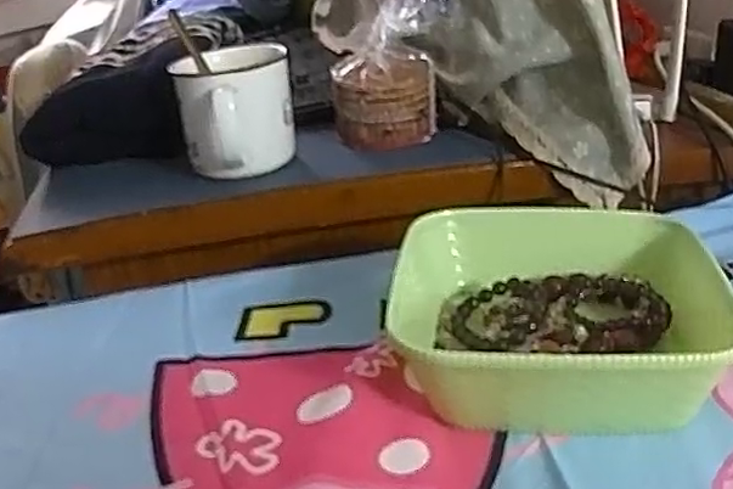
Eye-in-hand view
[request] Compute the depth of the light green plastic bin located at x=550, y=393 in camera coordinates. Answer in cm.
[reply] 32.7 cm.
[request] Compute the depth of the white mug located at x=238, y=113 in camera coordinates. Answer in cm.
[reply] 51.7 cm.
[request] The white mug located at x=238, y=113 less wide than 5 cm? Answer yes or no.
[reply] No.
